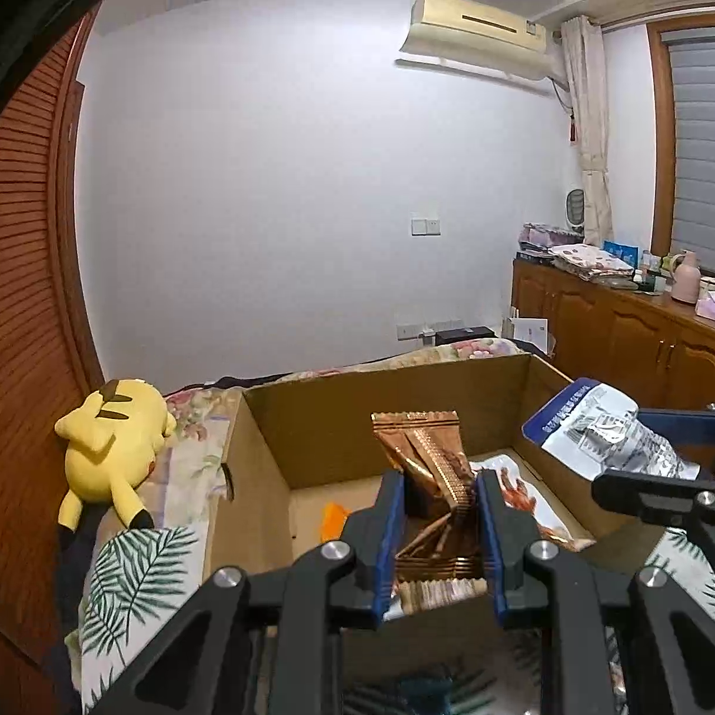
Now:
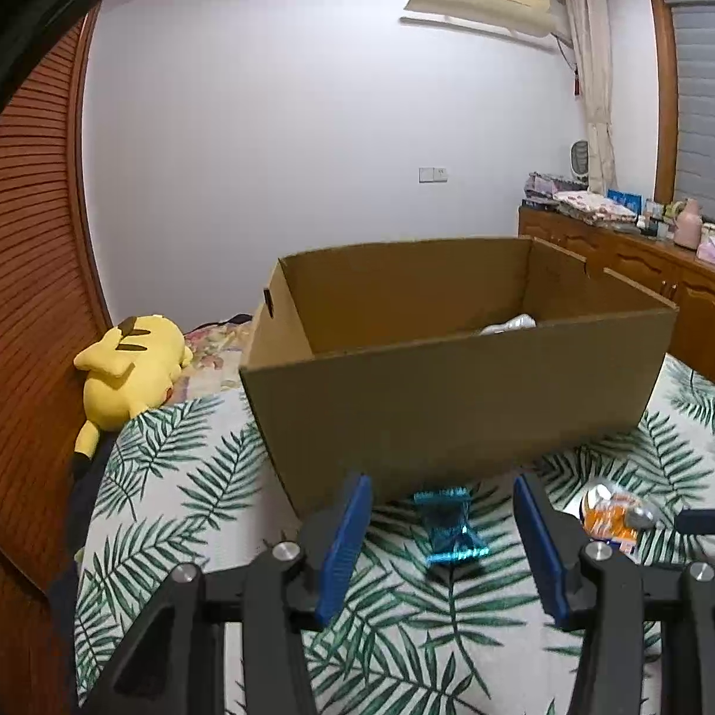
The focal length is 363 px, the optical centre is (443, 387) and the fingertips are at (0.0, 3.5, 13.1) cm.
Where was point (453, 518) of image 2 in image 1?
[435, 711]
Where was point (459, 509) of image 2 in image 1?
[441, 699]
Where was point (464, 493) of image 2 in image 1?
[445, 682]
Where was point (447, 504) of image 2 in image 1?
[429, 693]
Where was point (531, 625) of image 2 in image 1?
out of view
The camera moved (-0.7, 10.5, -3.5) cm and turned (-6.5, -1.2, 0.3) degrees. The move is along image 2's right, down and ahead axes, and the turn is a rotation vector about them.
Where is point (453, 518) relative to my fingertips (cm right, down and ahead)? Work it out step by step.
Match in image 1: (435, 711)
Lens distortion: too large to triangulate
Depth by eye ≈ 21.9 cm
Right of the camera ≈ 0.6 cm
Down from the camera ≈ 8.2 cm
From the fingertips = (right, down, depth) - fingertips = (0.6, 8.2, 21.9) - (0.0, 3.5, 13.1) = (0.6, 4.7, 8.8) cm
Between the fingers? no
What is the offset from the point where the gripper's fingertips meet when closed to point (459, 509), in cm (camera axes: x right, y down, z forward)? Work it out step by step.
Match in image 1: (441, 699)
Lens distortion: too large to triangulate
Depth by eye ≈ 22.7 cm
Right of the camera ≈ 1.1 cm
Down from the camera ≈ 8.0 cm
From the fingertips = (right, down, depth) - fingertips = (1.1, 8.0, 22.7) - (0.0, 3.5, 13.1) = (1.1, 4.5, 9.6) cm
Between the fingers? no
